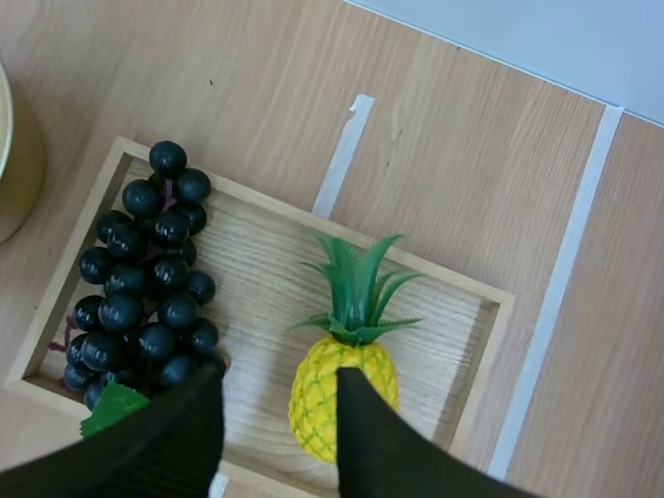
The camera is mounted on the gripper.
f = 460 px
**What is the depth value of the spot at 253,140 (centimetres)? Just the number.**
30.3

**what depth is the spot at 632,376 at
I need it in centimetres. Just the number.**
29.8

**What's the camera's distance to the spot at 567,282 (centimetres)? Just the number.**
30.3

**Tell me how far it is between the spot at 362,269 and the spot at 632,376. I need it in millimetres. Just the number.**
206

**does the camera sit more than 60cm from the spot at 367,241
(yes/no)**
No

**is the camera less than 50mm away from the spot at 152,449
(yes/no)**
No

